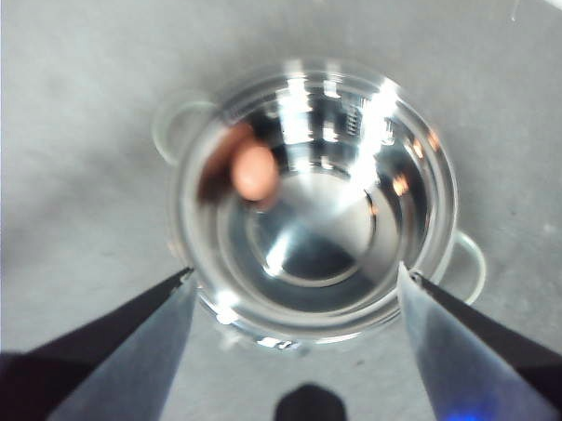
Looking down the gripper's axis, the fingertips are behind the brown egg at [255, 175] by 25.7 cm.
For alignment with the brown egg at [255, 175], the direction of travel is left.
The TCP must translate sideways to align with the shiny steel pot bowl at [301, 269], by 0.4 cm to the left.
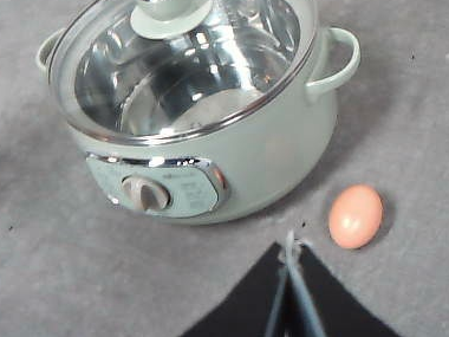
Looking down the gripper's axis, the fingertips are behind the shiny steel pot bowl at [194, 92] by 42.9 cm.
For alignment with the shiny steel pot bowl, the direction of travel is left.
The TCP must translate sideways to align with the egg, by 5.3 cm to the right.
